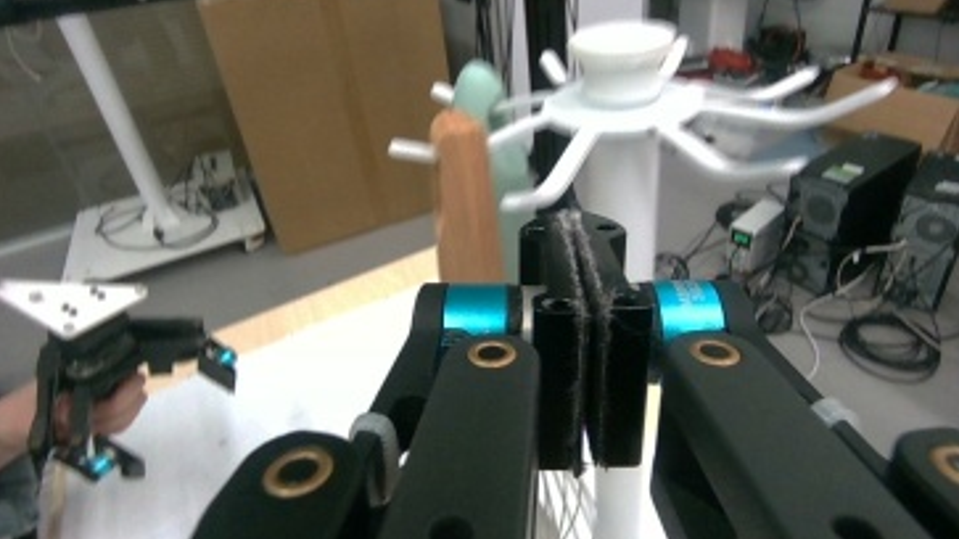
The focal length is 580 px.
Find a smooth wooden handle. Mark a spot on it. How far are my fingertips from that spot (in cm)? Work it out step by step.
Where the fingertips would meet: pixel (553, 272), depth ≈ 11.2 cm
Smooth wooden handle: pixel (471, 252), depth ≈ 14.3 cm
Ahead = object depth - fingertip depth = 14.3 - 11.2 = 3.1 cm
Right of the fingertips ≈ -1.8 cm
Down from the fingertips ≈ -0.3 cm
Distance = √(ahead² + right² + down²) = √(3.1² + (-1.8)² + (-0.3)²) = 3.6 cm
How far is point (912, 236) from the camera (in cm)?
146.2
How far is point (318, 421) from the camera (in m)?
0.60
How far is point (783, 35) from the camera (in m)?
2.89
